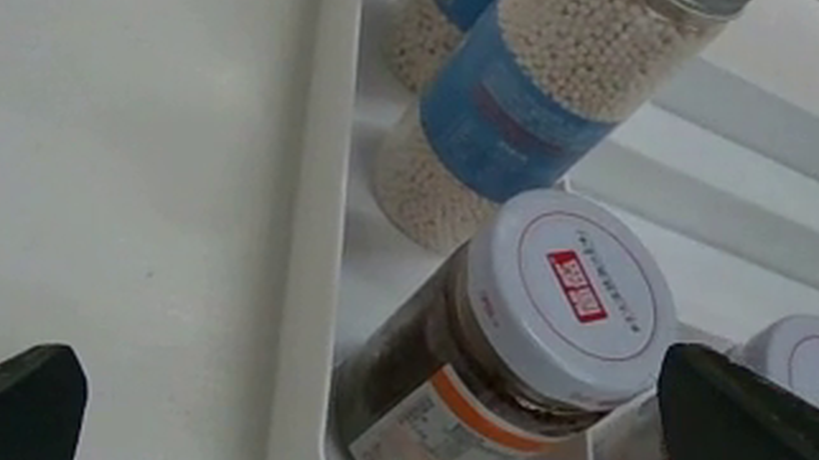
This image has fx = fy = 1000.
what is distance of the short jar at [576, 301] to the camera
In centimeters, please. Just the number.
25.4
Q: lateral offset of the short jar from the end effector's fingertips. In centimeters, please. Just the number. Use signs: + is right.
5.0
